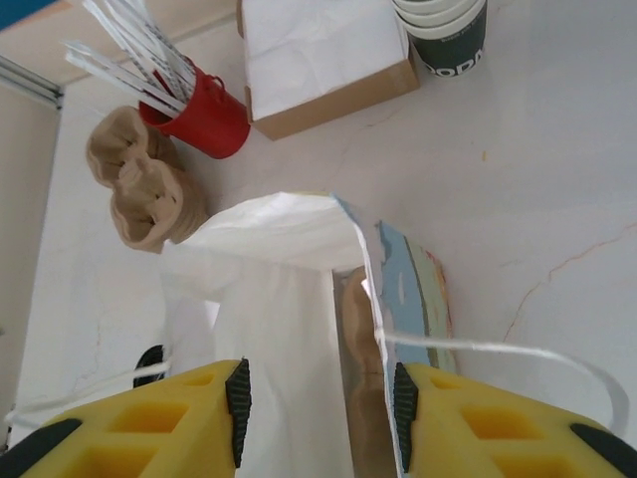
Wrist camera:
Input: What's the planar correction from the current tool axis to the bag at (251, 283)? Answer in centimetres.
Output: Left 5.5 centimeters, down 9.8 centimeters
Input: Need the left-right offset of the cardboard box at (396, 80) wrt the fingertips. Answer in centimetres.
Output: Right 8.5 centimeters
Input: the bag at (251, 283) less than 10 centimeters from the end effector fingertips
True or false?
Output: False
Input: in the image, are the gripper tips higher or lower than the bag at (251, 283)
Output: Lower
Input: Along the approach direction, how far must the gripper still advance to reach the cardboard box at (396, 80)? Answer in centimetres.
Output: Around 40.6 centimeters
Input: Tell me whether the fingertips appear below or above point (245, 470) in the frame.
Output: Above
